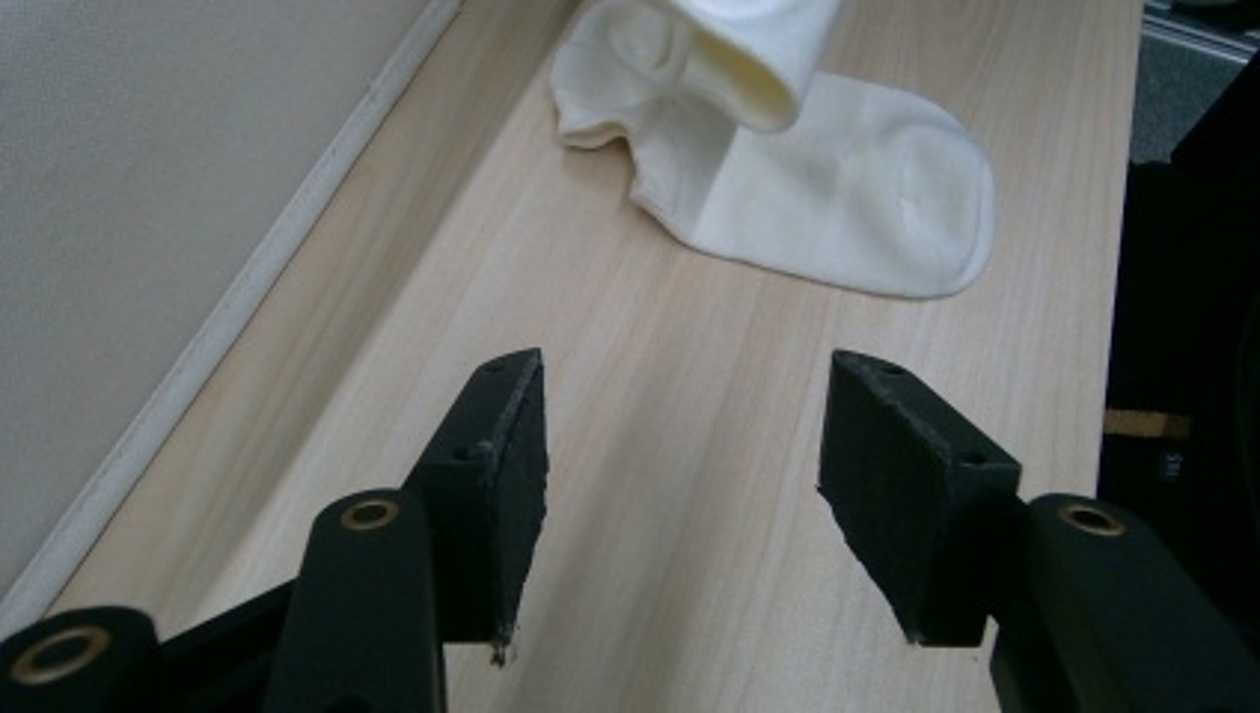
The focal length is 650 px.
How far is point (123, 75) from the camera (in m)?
0.13
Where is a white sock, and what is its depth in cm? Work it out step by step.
Position in the image: (842, 200)
Endpoints: (555, 72), (990, 181)
Size in the image = sqrt((990 - 555)**2 + (181 - 72)**2) = 448 px
Real size ~ 14.7 cm
Depth = focal length * real size / size in the image = 650 * 14.7 / 448 = 21.3 cm
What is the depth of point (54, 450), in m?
0.15
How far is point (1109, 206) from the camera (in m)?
0.21
